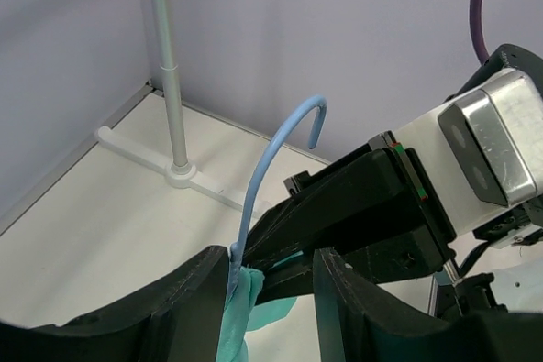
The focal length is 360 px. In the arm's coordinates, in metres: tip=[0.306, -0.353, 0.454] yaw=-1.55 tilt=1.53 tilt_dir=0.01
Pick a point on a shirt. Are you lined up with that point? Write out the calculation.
Shirt: at (233, 355)
Spot straight below the gripper: (257, 290)
Offset right in the image ≈ -0.007 m
Offset up in the image ≈ -0.024 m
Image right, in the arm's axes = (cos(yaw), sin(yaw)) = (cos(-1.55), sin(-1.55)) = (0.021, -1.000)
Image up, in the arm's axes = (-sin(yaw), cos(yaw)) = (1.000, 0.021)
Move = offset right × image right + offset up × image up = -0.007 × (0.021, -1.000) + (-0.024) × (1.000, 0.021) = (-0.024, 0.006) m
Goal = tip + move = (0.306, -0.353) + (-0.024, 0.006) = (0.282, -0.347) m
Distance to move = √((-0.024)² + 0.006²) = 0.025 m
Lined up (within 0.02 m)? 0.025 ≥ 0.02, so no
